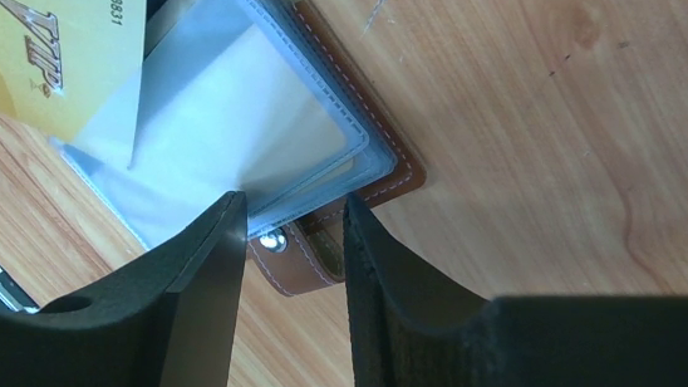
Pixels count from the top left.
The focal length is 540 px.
how far ahead along the gripper direction is the yellow-gold credit card
Round it.
2 cm.
So is the yellow-gold credit card left of the fingers, or right of them?
Left.
